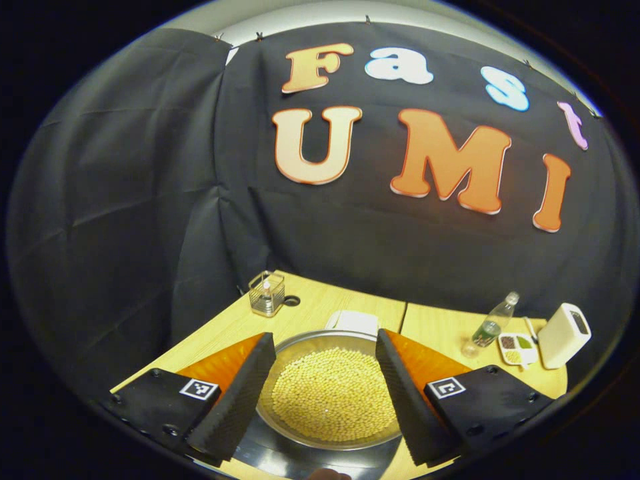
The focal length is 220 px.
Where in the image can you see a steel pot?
(296, 347)

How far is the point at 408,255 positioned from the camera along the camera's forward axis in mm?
610

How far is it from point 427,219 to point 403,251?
0.144 metres

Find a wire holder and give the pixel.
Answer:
(267, 293)

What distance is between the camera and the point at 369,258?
0.694m

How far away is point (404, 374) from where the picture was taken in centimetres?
8.0

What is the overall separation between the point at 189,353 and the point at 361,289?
643 mm

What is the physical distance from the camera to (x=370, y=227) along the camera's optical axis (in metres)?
0.637

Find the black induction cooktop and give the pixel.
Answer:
(289, 453)

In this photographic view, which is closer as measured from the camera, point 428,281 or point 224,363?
point 224,363

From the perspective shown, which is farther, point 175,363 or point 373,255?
point 373,255

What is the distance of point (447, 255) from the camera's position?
53.6cm

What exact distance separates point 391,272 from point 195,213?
2.553ft

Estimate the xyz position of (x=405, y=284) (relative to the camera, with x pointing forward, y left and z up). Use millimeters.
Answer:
(669, -294, -173)

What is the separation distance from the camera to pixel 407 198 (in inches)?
20.98

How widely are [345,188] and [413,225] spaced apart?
23.5cm

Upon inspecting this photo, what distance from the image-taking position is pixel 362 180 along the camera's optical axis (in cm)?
57.5

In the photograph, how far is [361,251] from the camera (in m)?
0.697

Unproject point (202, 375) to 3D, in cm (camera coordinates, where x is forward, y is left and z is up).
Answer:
(7.3, 6.0, -7.8)
